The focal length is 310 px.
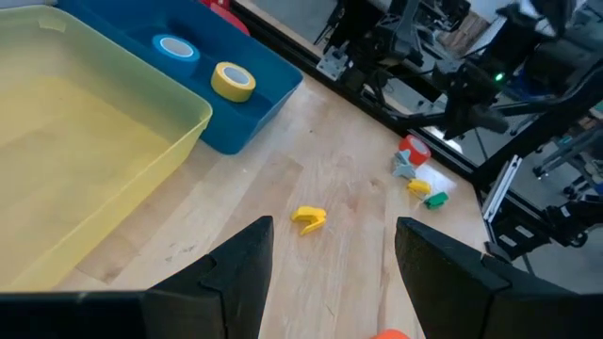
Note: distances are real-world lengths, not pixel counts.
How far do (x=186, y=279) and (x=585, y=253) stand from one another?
163.11 inches

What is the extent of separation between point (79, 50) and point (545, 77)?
581 mm

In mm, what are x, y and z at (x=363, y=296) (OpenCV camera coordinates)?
(64, 134, 331)

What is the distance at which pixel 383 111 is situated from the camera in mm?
651

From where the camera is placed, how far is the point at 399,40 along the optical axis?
56.6 cm

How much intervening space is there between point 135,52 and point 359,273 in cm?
34.3

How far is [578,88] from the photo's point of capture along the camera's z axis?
0.533m

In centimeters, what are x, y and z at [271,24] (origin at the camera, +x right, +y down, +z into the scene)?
(-7.3, -33.7, 69.3)

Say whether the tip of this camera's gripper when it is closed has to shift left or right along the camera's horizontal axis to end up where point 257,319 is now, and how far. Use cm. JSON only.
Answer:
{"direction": "left", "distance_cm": 2.3}

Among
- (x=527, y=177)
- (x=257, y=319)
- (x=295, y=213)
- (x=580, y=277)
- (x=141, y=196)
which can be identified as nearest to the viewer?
(x=257, y=319)

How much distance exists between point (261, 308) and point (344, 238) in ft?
0.962

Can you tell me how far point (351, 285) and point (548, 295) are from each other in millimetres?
298

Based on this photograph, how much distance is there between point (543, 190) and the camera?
3385mm

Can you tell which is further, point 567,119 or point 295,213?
point 567,119

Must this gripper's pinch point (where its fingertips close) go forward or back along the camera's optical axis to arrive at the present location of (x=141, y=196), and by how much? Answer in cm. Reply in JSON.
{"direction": "forward", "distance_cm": 15.1}

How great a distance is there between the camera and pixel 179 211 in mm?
290

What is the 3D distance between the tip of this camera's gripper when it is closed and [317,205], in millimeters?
281

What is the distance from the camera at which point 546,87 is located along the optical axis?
43.0 centimetres

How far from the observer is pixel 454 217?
21.59 inches

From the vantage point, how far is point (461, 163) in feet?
2.271

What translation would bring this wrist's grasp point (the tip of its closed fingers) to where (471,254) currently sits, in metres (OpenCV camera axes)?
(0.031, 0.001, -0.035)

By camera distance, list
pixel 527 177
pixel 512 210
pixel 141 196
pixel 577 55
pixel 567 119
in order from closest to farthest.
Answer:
pixel 141 196
pixel 577 55
pixel 567 119
pixel 512 210
pixel 527 177

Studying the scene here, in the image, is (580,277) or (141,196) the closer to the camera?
(141,196)

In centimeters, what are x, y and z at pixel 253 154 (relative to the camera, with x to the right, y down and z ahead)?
(-6.5, -2.3, 39.5)

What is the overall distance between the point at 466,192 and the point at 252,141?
0.483 metres

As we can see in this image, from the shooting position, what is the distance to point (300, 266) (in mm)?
317

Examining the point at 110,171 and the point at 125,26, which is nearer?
the point at 110,171
